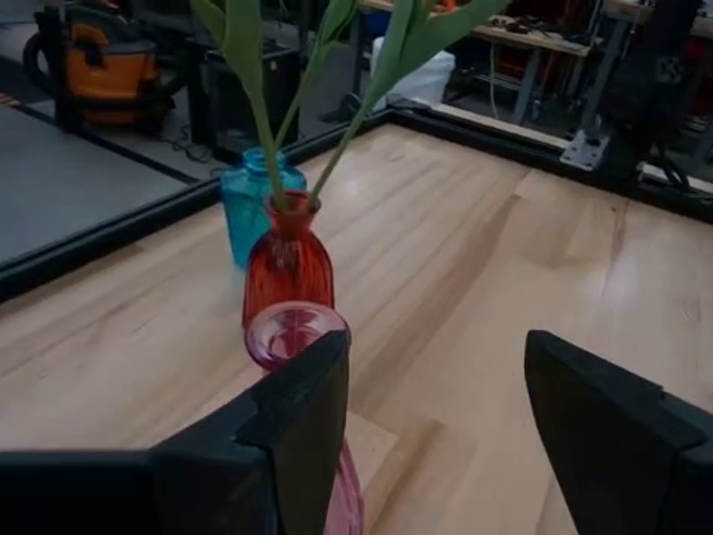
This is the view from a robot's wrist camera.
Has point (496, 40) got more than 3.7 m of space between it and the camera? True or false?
False
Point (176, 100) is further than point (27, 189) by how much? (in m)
0.82 m
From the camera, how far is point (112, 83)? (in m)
2.54 m
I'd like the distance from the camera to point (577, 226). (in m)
0.57 m
